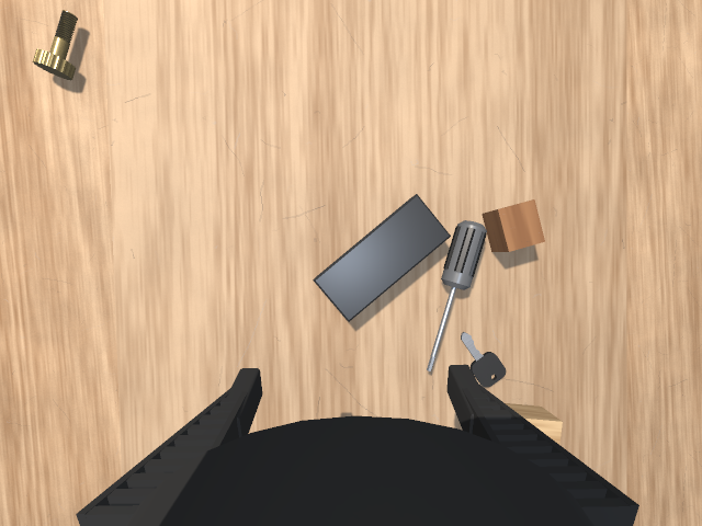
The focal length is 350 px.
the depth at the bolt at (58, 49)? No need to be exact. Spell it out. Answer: twenty-one centimetres
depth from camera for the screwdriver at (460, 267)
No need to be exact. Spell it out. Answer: twenty-two centimetres
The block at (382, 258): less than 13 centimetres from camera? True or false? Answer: false
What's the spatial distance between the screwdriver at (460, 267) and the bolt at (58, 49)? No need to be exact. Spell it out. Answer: twenty-eight centimetres
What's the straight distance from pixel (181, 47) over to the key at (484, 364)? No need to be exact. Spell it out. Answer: twenty-nine centimetres
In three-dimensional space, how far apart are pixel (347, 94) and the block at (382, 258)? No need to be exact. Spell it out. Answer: eleven centimetres
